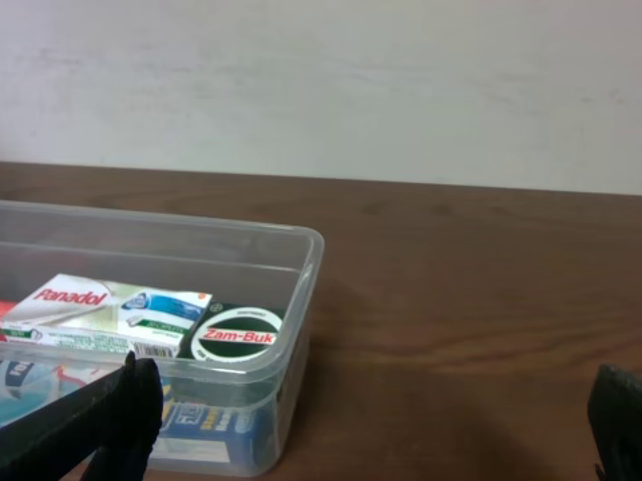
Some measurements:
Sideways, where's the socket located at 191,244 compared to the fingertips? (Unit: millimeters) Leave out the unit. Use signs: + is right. not in frame
Do you have the tin in sight? (Y/N) Y
